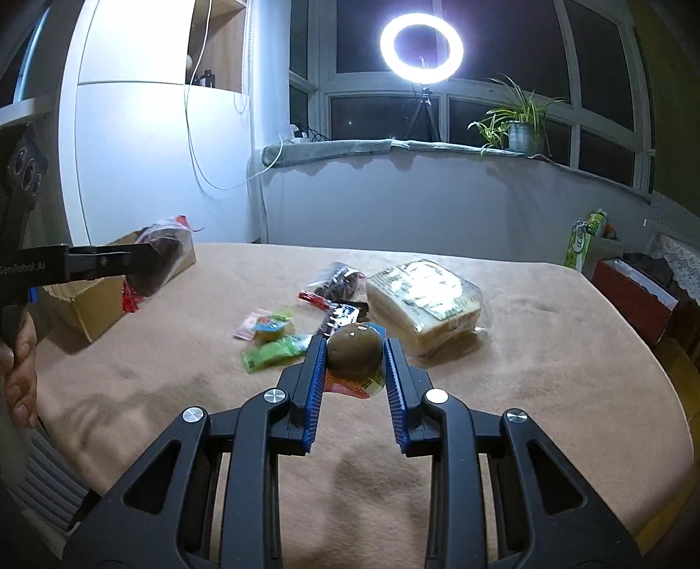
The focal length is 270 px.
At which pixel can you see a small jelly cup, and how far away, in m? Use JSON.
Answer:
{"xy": [269, 326], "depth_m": 0.233}

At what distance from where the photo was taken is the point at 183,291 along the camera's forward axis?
1.062 feet

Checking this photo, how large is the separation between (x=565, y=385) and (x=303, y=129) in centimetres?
128.6

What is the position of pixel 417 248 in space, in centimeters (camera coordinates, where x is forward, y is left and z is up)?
(83.5, -20.9, 8.7)

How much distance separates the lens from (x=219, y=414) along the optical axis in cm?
7.2

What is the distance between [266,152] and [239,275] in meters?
0.60

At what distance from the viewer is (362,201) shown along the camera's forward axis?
2.666 ft

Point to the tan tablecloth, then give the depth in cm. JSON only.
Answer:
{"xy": [547, 372], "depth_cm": 18.1}

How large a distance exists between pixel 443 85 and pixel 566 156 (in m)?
0.89

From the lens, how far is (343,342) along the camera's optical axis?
0.373 ft

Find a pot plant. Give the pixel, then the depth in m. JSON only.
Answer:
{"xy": [519, 127], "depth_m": 0.615}

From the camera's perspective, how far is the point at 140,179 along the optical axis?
409 millimetres

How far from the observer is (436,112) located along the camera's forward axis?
1.27 m

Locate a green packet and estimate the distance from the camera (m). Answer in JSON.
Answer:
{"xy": [274, 352], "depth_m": 0.212}

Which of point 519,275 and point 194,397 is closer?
point 194,397

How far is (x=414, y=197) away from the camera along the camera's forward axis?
774 millimetres

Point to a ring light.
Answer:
(421,46)

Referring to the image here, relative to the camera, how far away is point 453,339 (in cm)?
22.7

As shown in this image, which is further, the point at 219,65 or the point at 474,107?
the point at 474,107

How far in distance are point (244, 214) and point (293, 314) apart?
668mm

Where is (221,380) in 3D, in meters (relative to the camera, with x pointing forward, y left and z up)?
(0.190, 0.106, -0.085)

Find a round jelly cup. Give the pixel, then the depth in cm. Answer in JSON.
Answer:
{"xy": [353, 352], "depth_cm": 11.1}

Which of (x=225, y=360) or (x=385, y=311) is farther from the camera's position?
(x=385, y=311)
